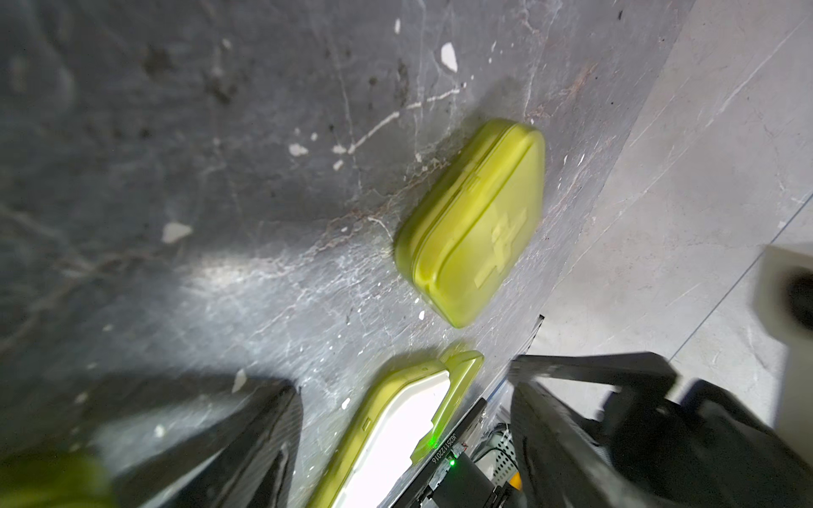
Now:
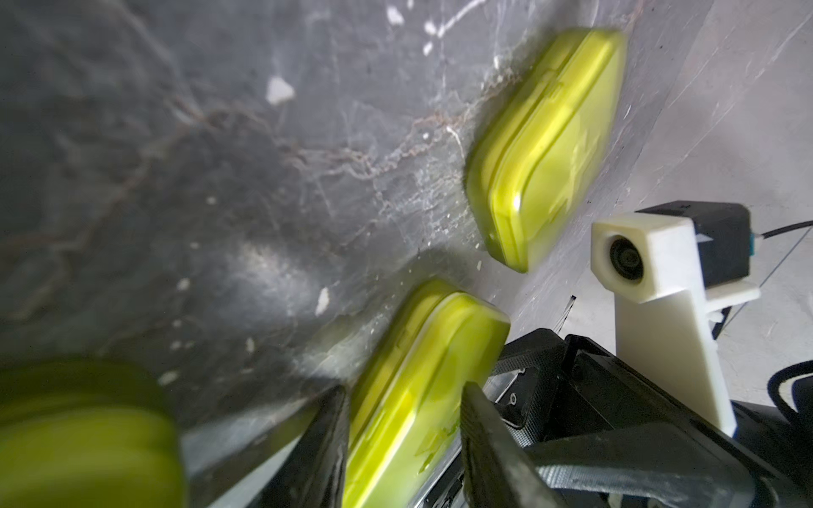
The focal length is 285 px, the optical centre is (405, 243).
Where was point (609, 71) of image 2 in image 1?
[529, 158]
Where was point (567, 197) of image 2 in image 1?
[495, 264]
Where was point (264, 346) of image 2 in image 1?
[175, 429]
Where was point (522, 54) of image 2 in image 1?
[448, 144]
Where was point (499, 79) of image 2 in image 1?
[424, 169]
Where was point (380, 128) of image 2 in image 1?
[291, 234]
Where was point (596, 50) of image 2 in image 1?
[513, 146]
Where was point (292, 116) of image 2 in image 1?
[191, 247]
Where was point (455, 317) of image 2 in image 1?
moved
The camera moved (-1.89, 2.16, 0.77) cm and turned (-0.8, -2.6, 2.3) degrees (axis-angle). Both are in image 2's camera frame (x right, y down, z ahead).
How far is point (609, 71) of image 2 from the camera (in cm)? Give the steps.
In image 1: (529, 158)
Lens distortion: small, but non-square pixels can throw off triangulation
Depth ≈ 9.1 cm
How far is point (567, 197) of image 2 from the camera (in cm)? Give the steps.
In image 1: (495, 264)
Lens distortion: small
With the camera's turn undone = (495, 264) rotated by (0.8, 2.6, -2.3) degrees = (510, 256)
Parallax in y = 256 - 197 = 59 px
Pixels from centre = 256 - 243 = 13 px
Depth = (focal length · move down - pixels from centre · move ahead) / parallax = (285 · 2.16 - 13 · 0.77) / 59 = (615.6 - 10.01) / 59 = 605.59 / 59 = 10.3 cm
